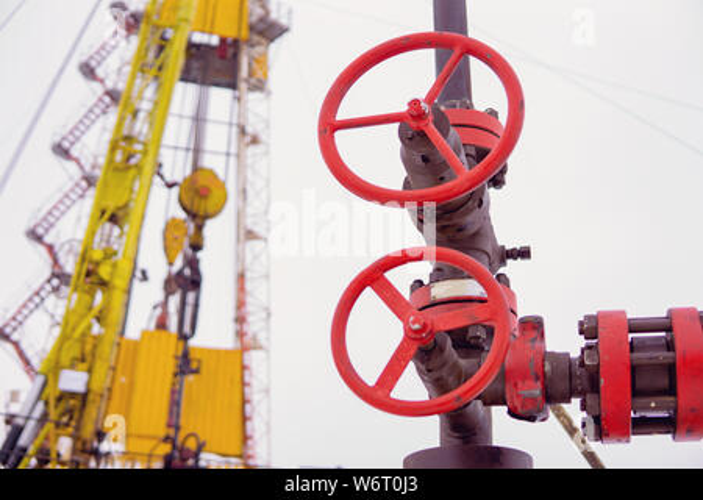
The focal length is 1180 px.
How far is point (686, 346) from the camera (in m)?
1.821
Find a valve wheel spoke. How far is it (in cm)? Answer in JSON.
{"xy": [369, 121], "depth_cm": 215.7}
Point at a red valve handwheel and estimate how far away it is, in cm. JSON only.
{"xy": [421, 119], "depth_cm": 200.0}
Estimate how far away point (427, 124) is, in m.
1.993
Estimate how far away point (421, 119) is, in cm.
200.0
